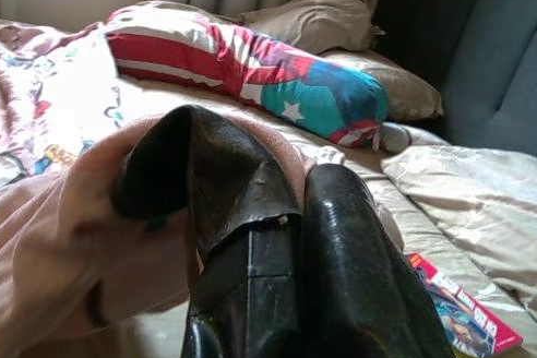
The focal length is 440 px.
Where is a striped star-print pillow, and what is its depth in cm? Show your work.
Location: (245, 69)
Endpoints: (105, 24), (387, 115)
Span in the image = √((387 - 105)² + (115 - 24)²) = 296 px
Real span ≈ 83.9 cm
Depth = focal length × real span / span in the image = 440 × 83.9 / 296 = 124.7 cm
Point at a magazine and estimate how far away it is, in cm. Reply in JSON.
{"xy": [463, 309], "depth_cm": 69.6}
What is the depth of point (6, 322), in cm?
16.0
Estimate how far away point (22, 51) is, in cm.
116.5
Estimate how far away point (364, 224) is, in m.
0.07
